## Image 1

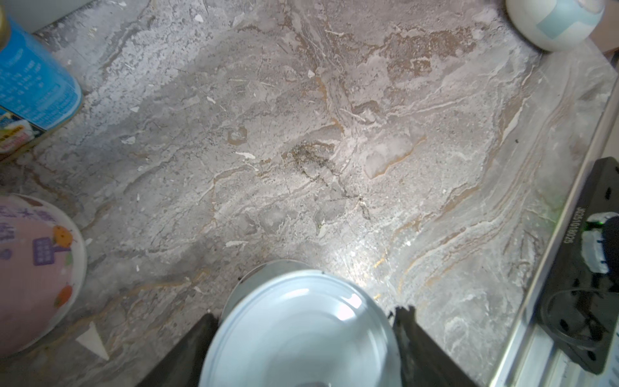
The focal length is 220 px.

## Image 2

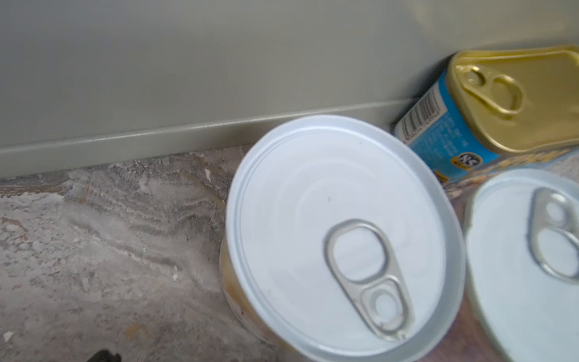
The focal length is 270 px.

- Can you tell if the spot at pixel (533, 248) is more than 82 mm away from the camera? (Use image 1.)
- Yep
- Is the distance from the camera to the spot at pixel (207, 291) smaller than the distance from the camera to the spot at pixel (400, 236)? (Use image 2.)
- Nope
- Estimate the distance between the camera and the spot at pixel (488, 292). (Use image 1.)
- 176 mm
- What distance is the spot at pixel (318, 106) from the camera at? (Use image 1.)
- 165 mm
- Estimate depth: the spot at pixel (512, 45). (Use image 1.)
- 233 mm
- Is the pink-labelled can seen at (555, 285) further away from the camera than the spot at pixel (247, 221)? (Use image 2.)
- Yep
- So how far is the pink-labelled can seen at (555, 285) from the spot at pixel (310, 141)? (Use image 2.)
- 91 mm
